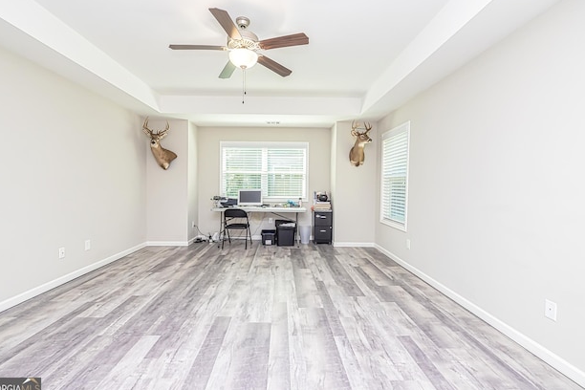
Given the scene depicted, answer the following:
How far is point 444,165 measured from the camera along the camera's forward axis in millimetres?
3210

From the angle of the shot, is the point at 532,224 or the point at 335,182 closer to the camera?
the point at 532,224

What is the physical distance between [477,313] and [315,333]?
153cm

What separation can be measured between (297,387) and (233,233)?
4631mm

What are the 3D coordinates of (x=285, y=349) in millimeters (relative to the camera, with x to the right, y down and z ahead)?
(-52, 1091, 2017)

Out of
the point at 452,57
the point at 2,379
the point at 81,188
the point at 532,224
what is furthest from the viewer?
the point at 81,188

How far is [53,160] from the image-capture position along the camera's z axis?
308cm

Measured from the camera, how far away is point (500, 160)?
2.39 m

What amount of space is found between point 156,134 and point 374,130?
400 centimetres

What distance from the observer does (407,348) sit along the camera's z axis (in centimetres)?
206

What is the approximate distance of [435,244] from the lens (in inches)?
132

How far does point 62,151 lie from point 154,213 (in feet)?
7.51

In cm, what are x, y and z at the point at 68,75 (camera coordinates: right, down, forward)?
(-255, -136, 318)

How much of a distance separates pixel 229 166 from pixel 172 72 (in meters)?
2.51

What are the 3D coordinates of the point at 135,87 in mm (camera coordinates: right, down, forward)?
(-2221, -1518, 3958)

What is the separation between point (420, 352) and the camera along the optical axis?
202 cm

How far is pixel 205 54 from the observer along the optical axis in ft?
10.5

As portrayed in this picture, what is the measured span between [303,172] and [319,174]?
347mm

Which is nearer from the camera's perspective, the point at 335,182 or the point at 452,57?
the point at 452,57

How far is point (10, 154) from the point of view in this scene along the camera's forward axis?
8.51 ft

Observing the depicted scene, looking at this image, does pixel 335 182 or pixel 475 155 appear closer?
pixel 475 155

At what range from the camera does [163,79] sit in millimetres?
4047

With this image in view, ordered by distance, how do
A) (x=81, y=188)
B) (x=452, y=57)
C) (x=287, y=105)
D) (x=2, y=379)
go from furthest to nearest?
(x=287, y=105), (x=81, y=188), (x=452, y=57), (x=2, y=379)
